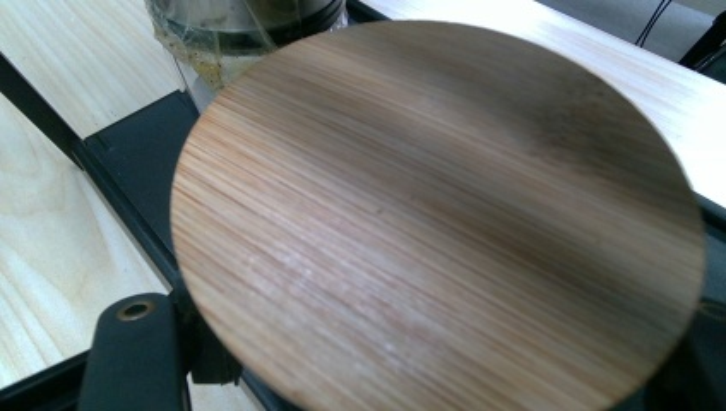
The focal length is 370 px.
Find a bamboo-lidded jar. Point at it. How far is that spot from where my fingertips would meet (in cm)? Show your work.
Where the fingertips would meet: at (391, 226), depth ≈ 11.2 cm
Bamboo-lidded jar: at (437, 213), depth ≈ 6.5 cm
Ahead = object depth − fingertip depth = 6.5 − 11.2 = -4.7 cm
Right of the fingertips ≈ 0.4 cm
Down from the fingertips ≈ -0.5 cm
Distance = √(ahead² + right² + down²) = √((-4.7)² + 0.4² + (-0.5)²) = 4.7 cm
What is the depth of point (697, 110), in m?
0.233
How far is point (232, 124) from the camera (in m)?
0.077
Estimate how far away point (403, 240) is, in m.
0.063
